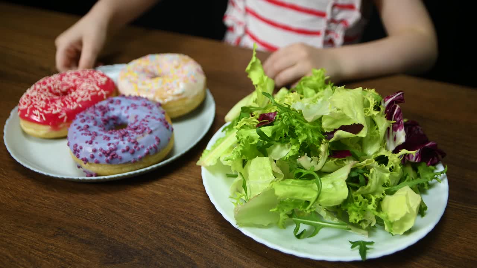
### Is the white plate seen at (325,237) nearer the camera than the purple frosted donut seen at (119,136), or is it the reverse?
the white plate

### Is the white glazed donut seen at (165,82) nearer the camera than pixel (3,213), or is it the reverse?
pixel (3,213)

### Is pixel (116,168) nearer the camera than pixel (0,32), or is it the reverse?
pixel (116,168)

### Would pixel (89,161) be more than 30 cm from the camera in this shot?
yep

